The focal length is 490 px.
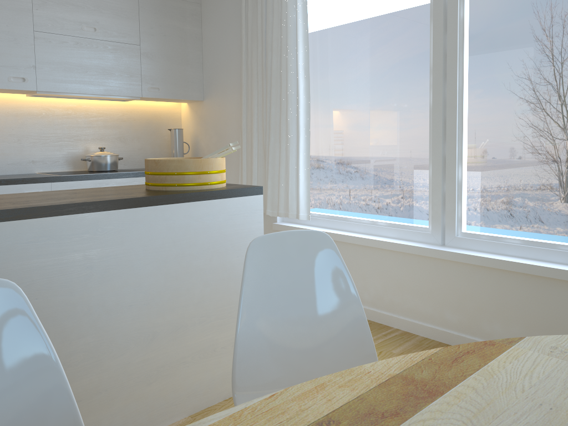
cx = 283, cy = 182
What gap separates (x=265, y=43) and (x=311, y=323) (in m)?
2.72

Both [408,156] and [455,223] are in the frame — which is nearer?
[455,223]

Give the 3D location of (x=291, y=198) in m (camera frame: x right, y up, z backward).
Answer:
(0.05, -0.12, -3.51)

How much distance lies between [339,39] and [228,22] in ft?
3.84

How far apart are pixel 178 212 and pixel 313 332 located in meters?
0.88

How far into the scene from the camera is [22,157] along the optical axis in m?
3.78

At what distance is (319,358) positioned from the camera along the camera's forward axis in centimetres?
135

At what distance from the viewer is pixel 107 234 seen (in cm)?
181

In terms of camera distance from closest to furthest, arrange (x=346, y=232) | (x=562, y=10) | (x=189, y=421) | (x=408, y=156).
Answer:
1. (x=189, y=421)
2. (x=562, y=10)
3. (x=408, y=156)
4. (x=346, y=232)

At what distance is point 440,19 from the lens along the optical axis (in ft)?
9.07

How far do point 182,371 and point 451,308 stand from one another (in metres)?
1.54

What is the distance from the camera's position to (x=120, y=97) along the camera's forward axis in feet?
12.8

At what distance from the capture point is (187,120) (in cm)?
464

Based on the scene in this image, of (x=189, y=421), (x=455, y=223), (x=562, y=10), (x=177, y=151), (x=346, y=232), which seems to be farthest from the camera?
(x=177, y=151)

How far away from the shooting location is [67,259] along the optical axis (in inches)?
67.4

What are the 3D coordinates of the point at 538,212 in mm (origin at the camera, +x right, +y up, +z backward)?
(1286, -155, -2481)

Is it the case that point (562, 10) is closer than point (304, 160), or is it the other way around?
point (562, 10)

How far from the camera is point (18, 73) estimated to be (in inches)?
133

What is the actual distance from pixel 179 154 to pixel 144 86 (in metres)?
0.70

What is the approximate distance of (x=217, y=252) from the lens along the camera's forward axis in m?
2.15

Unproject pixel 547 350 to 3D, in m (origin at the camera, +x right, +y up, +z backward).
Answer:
(0.52, -0.33, -0.97)

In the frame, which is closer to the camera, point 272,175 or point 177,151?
point 272,175

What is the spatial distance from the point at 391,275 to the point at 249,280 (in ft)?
6.34
